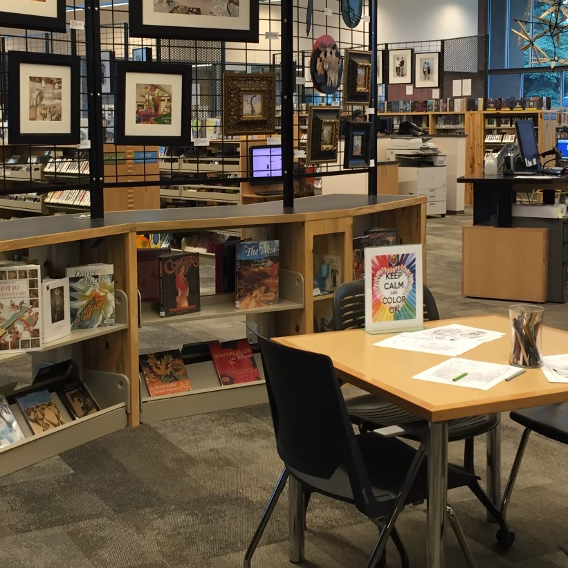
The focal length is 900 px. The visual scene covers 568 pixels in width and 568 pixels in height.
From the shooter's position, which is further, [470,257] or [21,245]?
[470,257]

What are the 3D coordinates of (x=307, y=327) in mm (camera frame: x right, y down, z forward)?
(128, 238, 4988)

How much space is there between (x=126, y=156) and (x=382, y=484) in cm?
701

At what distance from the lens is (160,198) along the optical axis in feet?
34.3

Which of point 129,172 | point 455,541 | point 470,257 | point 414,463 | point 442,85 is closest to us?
point 414,463

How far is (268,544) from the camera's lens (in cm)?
329

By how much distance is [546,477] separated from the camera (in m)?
3.94

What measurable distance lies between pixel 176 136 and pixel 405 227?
1.79 meters

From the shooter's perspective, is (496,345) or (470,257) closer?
(496,345)

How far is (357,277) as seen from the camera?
5.38 meters

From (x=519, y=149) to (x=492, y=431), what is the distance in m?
5.08

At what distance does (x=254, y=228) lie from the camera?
205 inches

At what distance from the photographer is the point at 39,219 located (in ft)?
15.0

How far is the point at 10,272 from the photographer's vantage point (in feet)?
12.6

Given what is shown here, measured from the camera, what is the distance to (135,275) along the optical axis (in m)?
4.42

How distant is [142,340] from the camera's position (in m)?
6.53

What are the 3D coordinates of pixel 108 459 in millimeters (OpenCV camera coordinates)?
(-795, 791, 4101)

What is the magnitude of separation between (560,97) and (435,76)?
8.24 meters

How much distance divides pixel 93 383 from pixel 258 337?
2.23 meters

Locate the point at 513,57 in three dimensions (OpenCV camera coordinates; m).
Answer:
(5.61, -5.53, 21.86)

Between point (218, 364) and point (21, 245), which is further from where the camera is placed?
point (218, 364)

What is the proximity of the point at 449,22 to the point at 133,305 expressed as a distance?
59.9 ft

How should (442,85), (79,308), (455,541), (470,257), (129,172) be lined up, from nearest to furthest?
(455,541) < (79,308) < (470,257) < (129,172) < (442,85)
